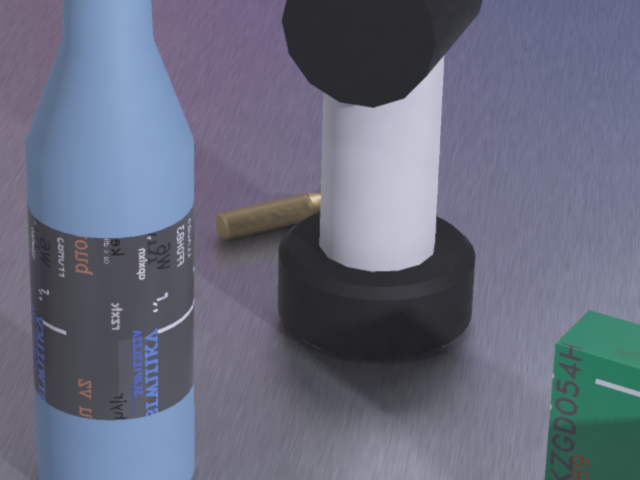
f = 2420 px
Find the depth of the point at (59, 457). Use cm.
Its depth is about 89.6 cm.
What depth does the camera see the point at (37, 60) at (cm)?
The depth is 126.7 cm.
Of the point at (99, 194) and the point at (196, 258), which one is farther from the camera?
That's the point at (196, 258).
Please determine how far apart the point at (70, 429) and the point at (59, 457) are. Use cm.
Approximately 1.5 cm.
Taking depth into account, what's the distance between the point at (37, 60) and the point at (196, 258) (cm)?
Straight line: 23.5 cm.
